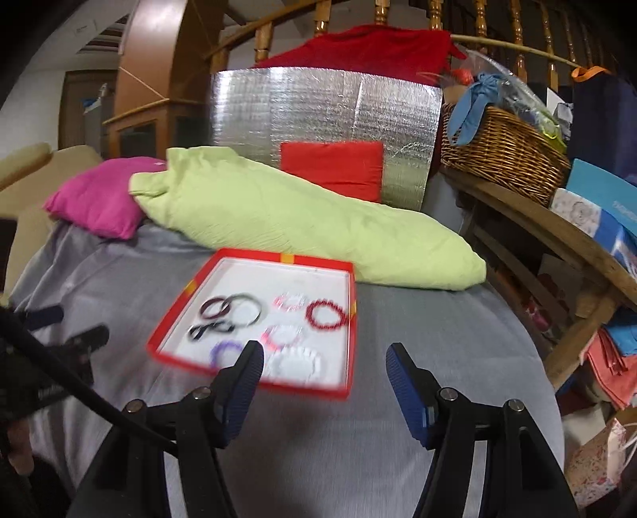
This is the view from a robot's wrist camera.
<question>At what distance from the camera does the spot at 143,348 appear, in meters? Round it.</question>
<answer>0.28 meters</answer>
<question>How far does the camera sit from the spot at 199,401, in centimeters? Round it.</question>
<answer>7 centimeters</answer>
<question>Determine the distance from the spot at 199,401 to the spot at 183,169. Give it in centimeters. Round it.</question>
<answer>60 centimeters</answer>
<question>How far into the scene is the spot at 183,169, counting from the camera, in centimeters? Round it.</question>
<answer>48 centimeters</answer>
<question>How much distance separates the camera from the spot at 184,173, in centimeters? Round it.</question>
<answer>47 centimeters</answer>
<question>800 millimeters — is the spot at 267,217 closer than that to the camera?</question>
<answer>Yes</answer>
